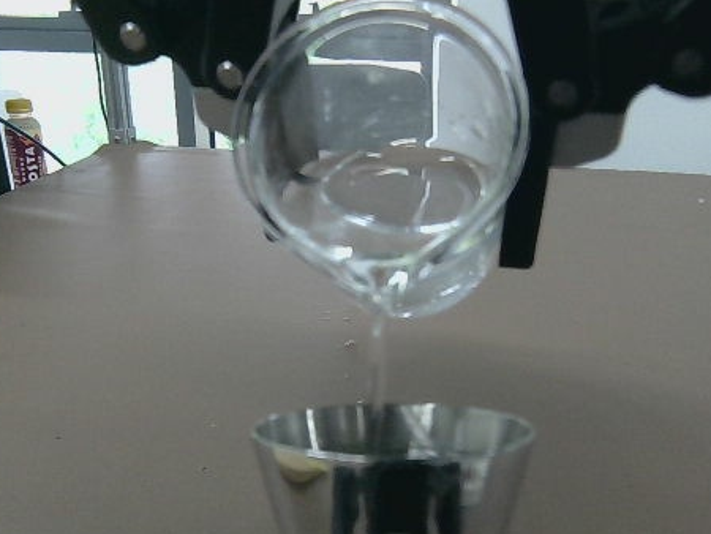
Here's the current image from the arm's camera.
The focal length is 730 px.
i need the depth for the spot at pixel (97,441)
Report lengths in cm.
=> 42.5cm
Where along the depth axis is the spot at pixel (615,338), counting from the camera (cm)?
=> 56.6cm
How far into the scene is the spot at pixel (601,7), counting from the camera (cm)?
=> 13.3cm
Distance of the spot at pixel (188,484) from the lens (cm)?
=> 39.0cm
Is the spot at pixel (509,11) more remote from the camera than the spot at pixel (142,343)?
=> No
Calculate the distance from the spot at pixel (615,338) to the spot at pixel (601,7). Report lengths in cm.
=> 47.1cm
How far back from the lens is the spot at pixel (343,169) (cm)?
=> 14.5cm
